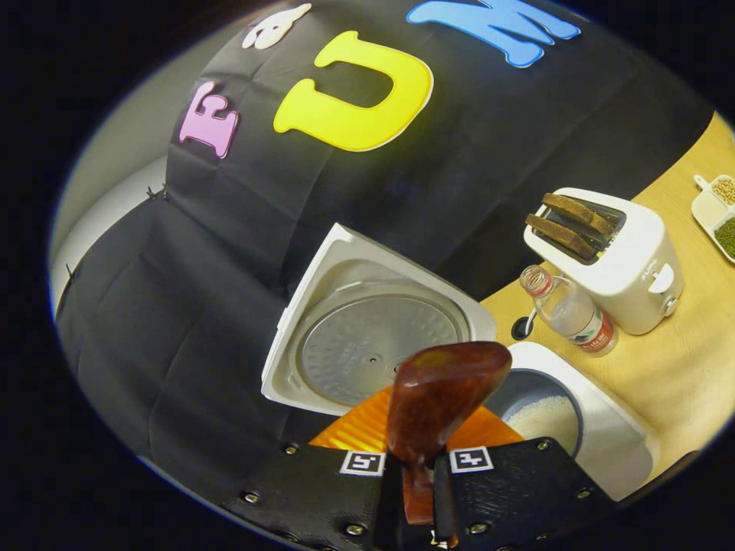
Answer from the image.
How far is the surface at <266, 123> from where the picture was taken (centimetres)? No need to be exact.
Close to 46 centimetres.

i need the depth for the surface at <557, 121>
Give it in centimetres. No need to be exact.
Around 25 centimetres.

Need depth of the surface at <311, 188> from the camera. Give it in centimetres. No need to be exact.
Roughly 54 centimetres.

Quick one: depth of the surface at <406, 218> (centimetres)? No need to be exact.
Maybe 51 centimetres.

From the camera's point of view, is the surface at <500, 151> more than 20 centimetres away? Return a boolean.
True

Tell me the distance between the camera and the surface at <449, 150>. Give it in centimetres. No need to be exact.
I'd say 38 centimetres.

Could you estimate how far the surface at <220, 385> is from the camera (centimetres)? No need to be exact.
That's 68 centimetres.

